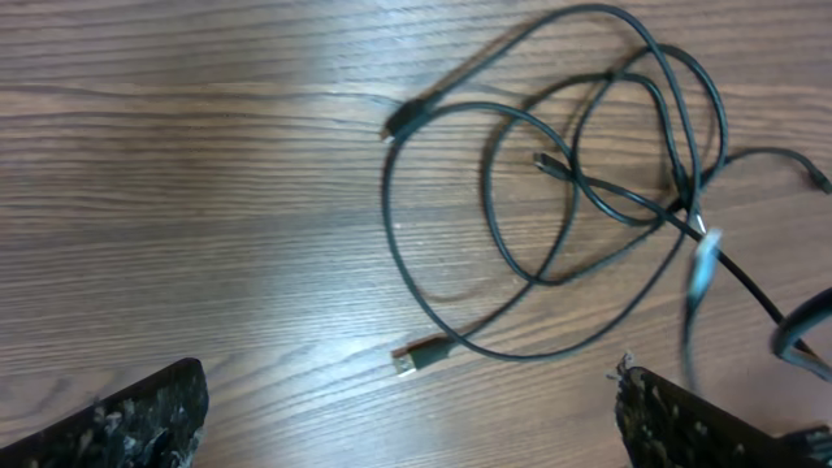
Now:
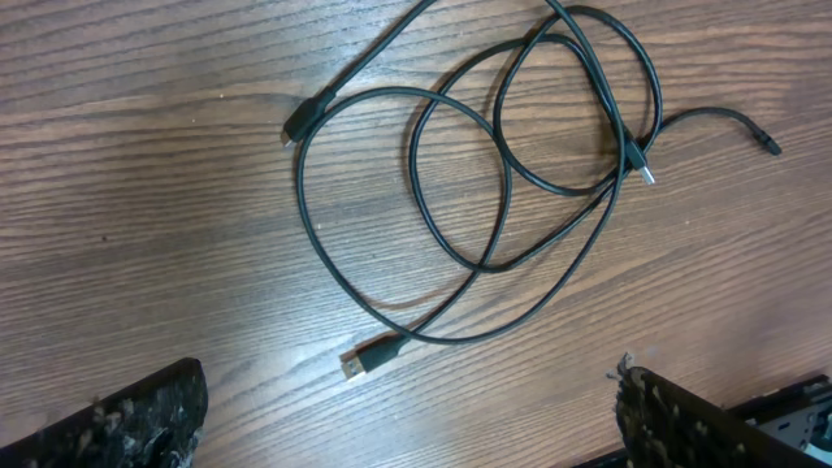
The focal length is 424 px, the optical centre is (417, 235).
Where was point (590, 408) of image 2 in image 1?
[609, 430]
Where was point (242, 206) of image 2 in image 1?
[331, 197]
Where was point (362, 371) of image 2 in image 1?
[412, 368]
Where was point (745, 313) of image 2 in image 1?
[765, 358]
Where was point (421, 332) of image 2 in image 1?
[470, 338]
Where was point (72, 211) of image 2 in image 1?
[176, 182]
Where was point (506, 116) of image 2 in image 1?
[583, 144]
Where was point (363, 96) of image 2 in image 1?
[463, 107]
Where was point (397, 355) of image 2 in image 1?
[446, 357]
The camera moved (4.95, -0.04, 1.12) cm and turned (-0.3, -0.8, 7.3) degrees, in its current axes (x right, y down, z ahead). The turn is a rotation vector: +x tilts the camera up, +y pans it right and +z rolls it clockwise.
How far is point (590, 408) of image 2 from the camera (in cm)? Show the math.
Match in image 1: (609, 430)
Lens distortion: small
Corrected for the turn = (609, 430) rotated by (0.3, 0.8, -7.3) degrees = (639, 402)
Parallax in x = 639 - 590 = 49 px
Pixels from centre = 639 - 417 = 222 px
Depth = (focal length * move right - pixels from centre * move ahead) / parallax = (424 * 4.95 - 222 * 1.12) / 49 = (2098.8 - 248.64) / 49 = 1850.16 / 49 = 37.8 cm
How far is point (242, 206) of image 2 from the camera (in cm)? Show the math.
Match in image 1: (331, 197)
Lens distortion: small
Corrected for the turn = (331, 197) rotated by (0.3, 0.8, -7.3) degrees = (333, 206)
Parallax in x = 333 - 242 = 91 px
Pixels from centre = 333 - 417 = -84 px
Depth = (focal length * move right - pixels from centre * move ahead) / parallax = (424 * 4.95 - (-84) * 1.12) / 91 = (2098.8 - (-94.08)) / 91 = 2192.88 / 91 = 24.1 cm
